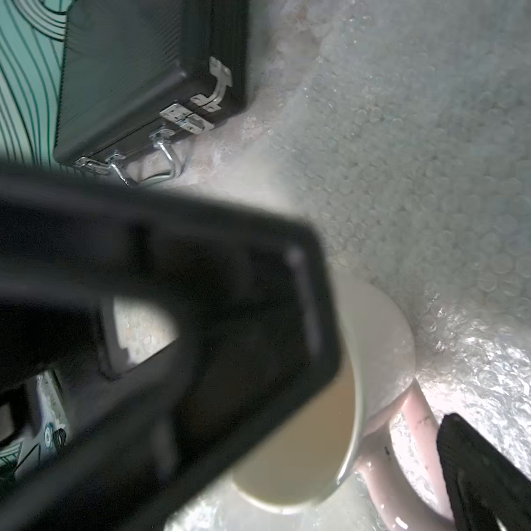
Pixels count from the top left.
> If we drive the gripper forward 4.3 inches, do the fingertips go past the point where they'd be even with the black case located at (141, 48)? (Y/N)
N
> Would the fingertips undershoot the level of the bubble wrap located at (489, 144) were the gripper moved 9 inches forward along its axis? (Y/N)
N
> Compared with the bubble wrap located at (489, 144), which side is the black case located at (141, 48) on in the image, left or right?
left
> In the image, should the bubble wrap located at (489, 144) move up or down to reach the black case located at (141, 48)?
up
